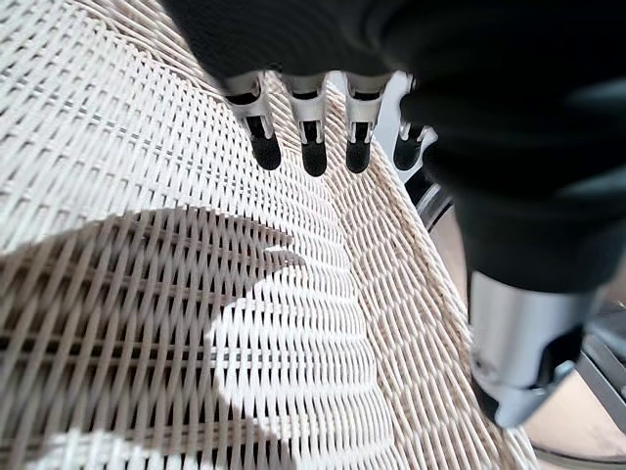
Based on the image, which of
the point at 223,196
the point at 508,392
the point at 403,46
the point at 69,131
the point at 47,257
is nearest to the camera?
the point at 403,46

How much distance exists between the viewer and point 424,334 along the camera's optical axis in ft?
0.668

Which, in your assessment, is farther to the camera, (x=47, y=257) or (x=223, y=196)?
(x=223, y=196)

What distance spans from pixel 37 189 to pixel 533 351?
0.157m

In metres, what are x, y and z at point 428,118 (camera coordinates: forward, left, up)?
(0.057, -0.020, 0.025)

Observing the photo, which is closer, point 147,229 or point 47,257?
point 47,257

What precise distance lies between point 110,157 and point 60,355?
89 mm

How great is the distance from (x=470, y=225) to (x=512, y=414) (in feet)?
0.184

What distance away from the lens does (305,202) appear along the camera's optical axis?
245mm

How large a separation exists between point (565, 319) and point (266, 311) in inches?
4.98

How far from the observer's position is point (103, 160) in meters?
0.133

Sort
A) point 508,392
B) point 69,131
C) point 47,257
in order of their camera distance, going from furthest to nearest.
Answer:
point 69,131, point 47,257, point 508,392

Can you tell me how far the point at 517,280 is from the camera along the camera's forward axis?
2.33 inches

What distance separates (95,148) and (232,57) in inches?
3.80

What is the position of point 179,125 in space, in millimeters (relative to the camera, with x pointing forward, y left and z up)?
(184, 84, 76)

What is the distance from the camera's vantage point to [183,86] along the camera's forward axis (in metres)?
0.207

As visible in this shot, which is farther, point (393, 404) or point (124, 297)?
point (393, 404)

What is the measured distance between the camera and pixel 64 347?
91 millimetres

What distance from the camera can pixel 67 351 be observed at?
9.1 cm

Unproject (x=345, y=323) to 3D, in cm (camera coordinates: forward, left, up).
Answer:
(20.2, -1.7, -4.7)

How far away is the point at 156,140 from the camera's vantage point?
0.538 feet

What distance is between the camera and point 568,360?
0.221ft

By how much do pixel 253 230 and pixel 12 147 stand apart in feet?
0.349
